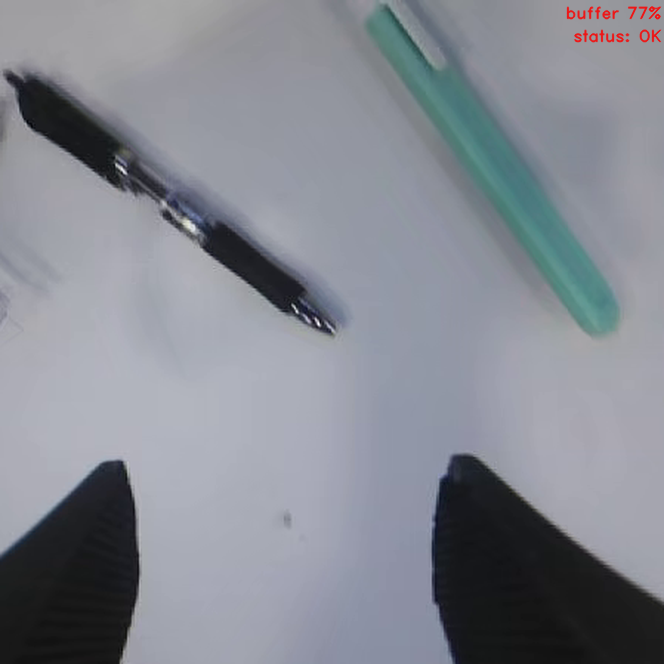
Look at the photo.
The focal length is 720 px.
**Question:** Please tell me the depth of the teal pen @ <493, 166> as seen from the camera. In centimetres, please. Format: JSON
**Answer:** {"answer_cm": 21.8}

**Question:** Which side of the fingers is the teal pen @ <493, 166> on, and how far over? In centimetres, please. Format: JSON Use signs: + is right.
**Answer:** {"right_cm": 6.6}

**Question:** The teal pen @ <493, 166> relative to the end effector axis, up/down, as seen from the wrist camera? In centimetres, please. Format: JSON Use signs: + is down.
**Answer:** {"down_cm": -2.7}

